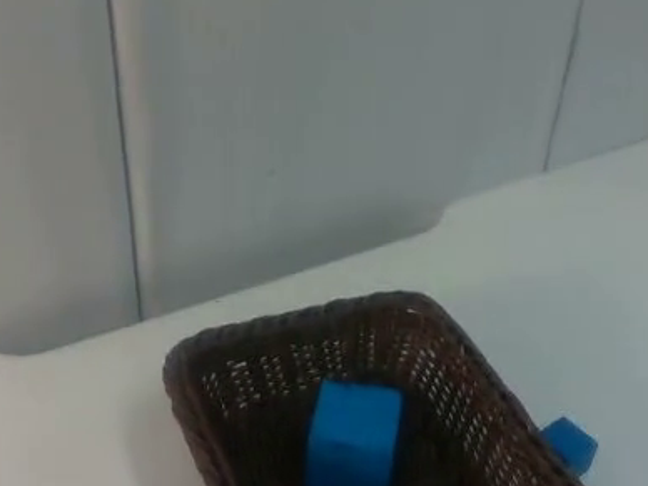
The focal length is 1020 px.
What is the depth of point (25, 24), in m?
0.590
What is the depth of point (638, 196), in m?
0.935
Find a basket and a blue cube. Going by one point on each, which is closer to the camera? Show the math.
Basket: pixel (206, 458), depth ≈ 55.5 cm
Blue cube: pixel (568, 445), depth ≈ 63.8 cm
Comparison: 55.5 < 63.8
Closer to the camera: basket
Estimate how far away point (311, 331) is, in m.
0.656
